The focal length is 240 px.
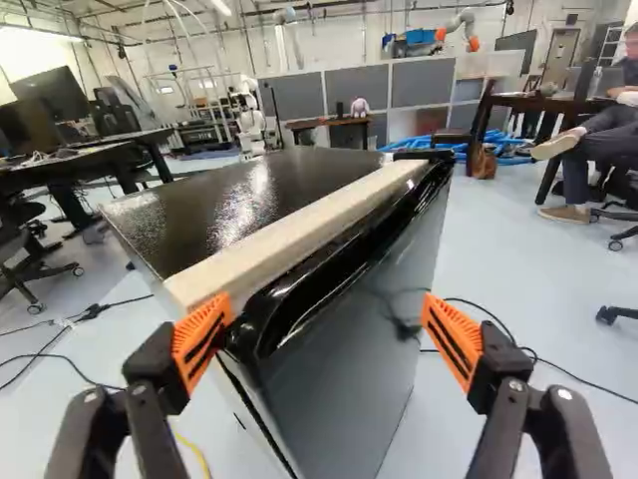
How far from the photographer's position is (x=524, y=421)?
0.299 feet

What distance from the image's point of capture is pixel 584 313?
1057 mm

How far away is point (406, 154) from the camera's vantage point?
0.445 meters

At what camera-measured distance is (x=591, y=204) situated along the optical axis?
6.366 ft

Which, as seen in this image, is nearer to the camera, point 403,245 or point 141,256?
point 141,256

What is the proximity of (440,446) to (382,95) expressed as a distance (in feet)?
11.951

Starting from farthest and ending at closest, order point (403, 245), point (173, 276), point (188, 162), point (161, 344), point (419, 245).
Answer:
1. point (188, 162)
2. point (419, 245)
3. point (403, 245)
4. point (173, 276)
5. point (161, 344)

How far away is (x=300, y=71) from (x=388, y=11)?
620.2 centimetres

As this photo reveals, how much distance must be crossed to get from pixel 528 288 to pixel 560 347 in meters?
0.354

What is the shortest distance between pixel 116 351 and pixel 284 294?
140.1 cm

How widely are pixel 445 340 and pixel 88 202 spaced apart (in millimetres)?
4509

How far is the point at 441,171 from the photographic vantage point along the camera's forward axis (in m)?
0.408

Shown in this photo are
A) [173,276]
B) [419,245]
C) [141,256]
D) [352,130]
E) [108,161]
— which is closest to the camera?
[173,276]

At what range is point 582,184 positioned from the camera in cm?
156.4

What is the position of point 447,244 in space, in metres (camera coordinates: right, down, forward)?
(0.806, -0.030, 1.617)

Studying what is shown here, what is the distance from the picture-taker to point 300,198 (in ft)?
1.071

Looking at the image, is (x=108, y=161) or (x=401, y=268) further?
(x=108, y=161)

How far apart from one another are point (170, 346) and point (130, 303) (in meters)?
1.689

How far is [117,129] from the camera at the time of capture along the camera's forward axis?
216.0 centimetres

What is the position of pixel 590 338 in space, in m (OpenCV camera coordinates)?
(1.088, 0.371, 0.954)

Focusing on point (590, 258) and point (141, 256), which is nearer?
point (141, 256)

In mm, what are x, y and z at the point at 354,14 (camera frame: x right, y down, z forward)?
(735, -6699, 6643)

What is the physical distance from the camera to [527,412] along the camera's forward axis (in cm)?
10.0
